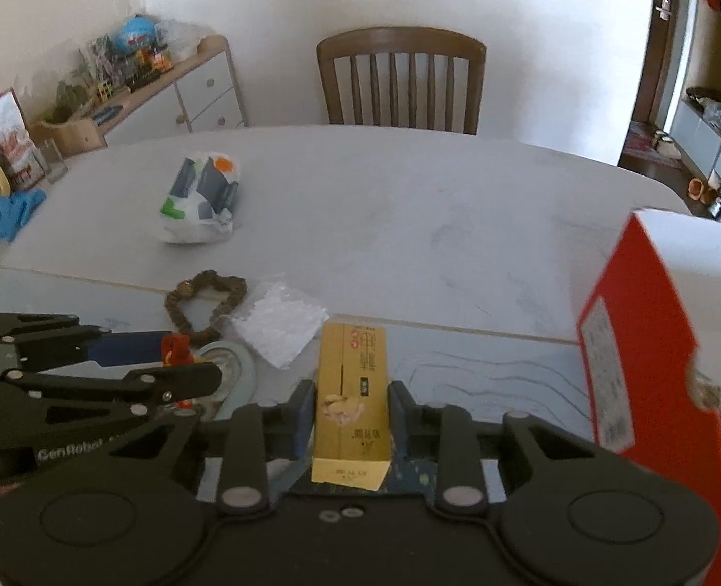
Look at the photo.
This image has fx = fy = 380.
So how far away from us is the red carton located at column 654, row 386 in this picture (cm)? 13.9 cm
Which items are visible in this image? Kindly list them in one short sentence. Visible items include a yellow box, a red box, a brown ring-shaped item, a clear plastic packet, a white patterned package, a black gripper, a table, a wooden chair and a white cabinet.
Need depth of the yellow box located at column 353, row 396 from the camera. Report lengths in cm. 13.4 cm
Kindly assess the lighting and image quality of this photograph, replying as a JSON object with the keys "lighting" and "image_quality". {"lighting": "soft and somewhat dim indoor light", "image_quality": "slightly soft, with main objects still recognizable"}
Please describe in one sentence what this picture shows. A black gripper holds a small yellow box at a pale table on which a red box, a brown ring-shaped item and plastic packaging also rest, with a wooden chair and a white cabinet in the background.
